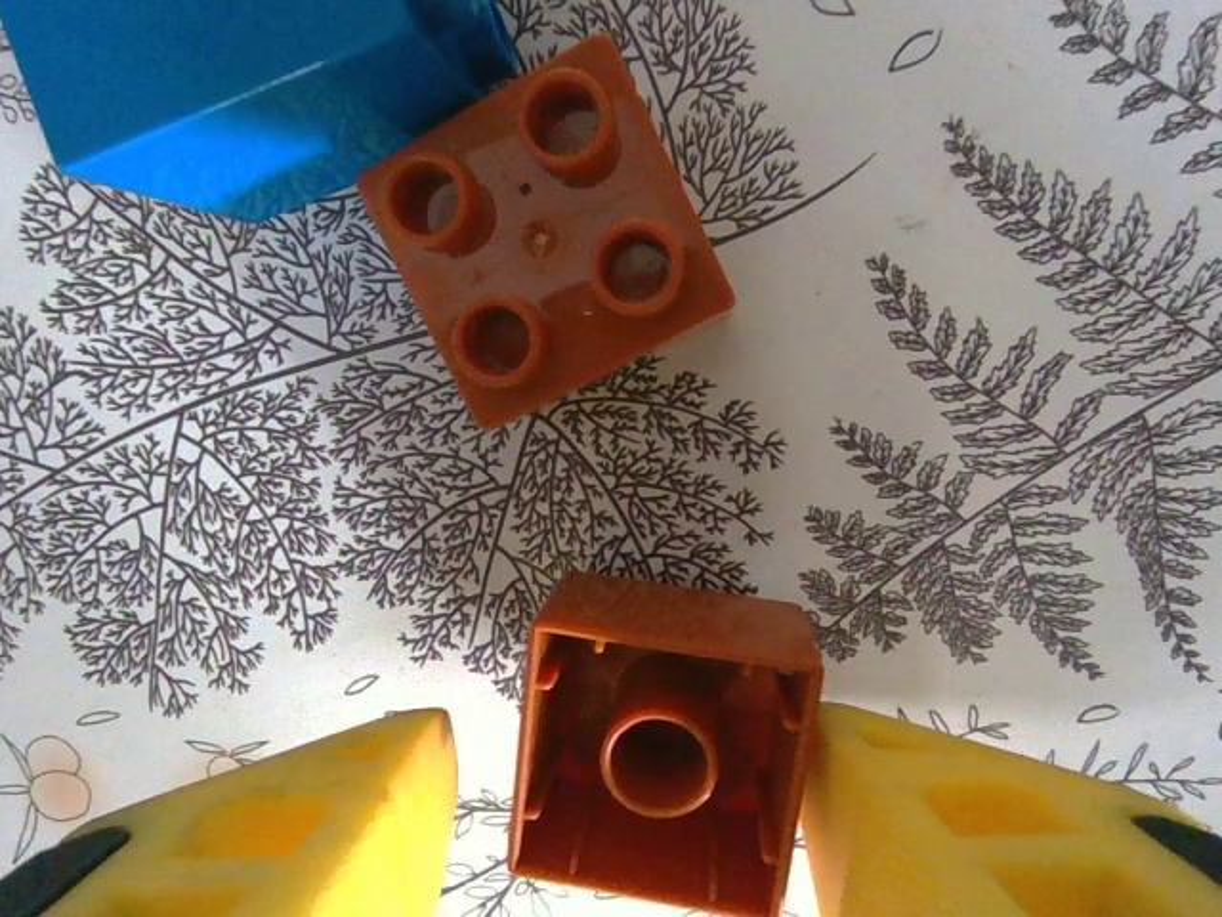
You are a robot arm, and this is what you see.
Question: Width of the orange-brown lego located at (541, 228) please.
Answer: about 0.031 m

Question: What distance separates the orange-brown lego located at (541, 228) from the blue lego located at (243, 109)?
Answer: about 0.031 m

